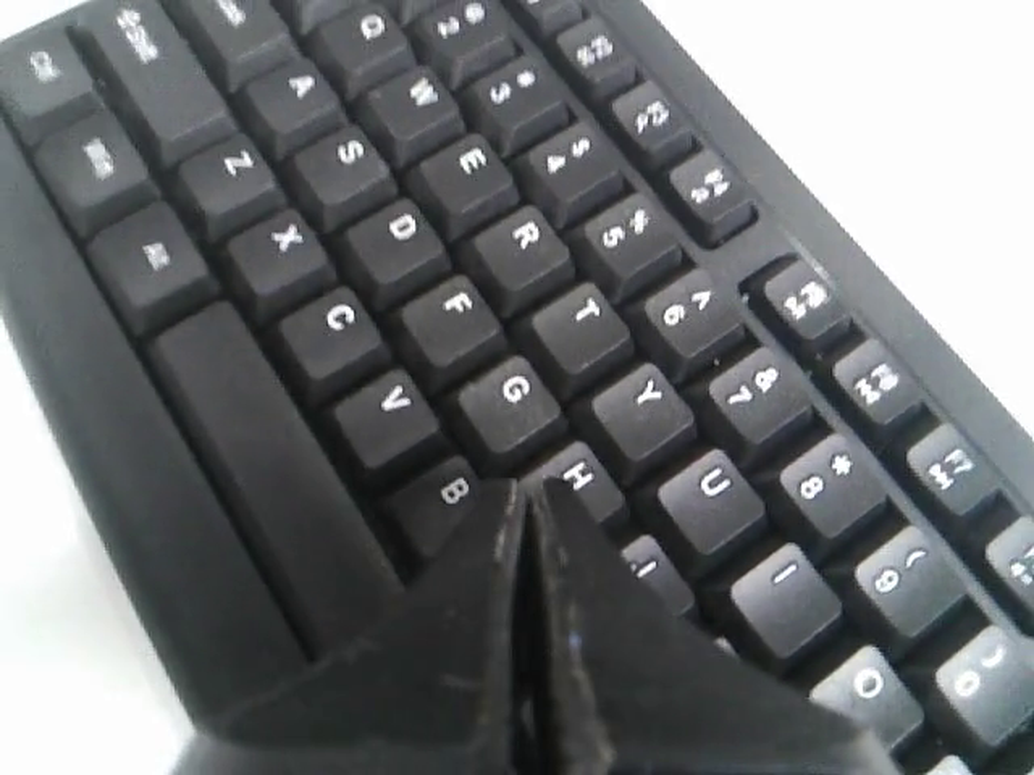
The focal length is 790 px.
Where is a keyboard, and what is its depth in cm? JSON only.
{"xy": [414, 251], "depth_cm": 14.7}
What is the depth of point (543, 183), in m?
0.153
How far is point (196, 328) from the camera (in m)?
0.141
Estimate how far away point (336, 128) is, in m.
0.158
